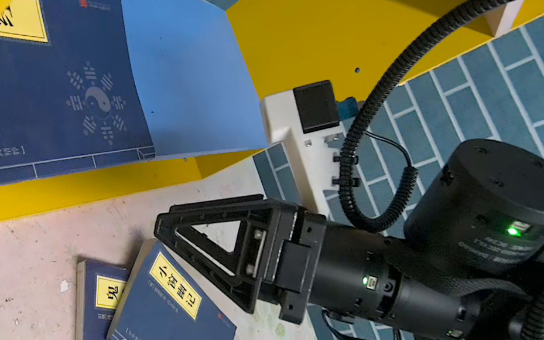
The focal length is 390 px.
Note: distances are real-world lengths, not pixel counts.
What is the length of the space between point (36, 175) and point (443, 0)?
469 mm

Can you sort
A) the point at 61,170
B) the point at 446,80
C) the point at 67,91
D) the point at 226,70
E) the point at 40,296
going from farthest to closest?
1. the point at 446,80
2. the point at 226,70
3. the point at 40,296
4. the point at 67,91
5. the point at 61,170

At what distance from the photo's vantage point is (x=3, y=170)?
0.617ft

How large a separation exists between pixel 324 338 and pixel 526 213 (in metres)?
0.743

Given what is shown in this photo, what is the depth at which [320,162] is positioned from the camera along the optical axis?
0.269 meters

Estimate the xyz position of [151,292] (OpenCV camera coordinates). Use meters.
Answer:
(-0.138, 0.133, 0.431)

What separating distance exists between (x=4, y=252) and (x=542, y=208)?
37.1 cm

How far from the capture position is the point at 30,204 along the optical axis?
0.339m

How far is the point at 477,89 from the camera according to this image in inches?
31.01

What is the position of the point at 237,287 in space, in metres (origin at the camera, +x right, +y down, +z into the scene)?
(-0.022, 0.065, 0.236)

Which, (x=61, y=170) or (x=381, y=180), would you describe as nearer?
(x=61, y=170)

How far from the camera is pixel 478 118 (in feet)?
2.587

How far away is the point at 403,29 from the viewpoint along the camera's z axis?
20.70 inches

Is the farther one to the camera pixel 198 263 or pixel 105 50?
pixel 105 50

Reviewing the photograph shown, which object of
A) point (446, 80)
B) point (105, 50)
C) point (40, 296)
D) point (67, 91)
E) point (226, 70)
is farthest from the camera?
point (446, 80)

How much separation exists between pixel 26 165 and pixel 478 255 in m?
0.242

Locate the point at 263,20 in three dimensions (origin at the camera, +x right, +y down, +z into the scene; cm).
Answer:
(-1.9, -19.5, 58.1)

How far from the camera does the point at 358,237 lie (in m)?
0.270

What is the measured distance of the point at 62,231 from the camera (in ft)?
1.230

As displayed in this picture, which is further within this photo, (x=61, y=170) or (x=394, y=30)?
(x=394, y=30)

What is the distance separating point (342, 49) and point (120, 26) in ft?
1.043

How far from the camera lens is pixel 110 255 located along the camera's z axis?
422 mm

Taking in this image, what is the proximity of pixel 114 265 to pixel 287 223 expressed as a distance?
256mm
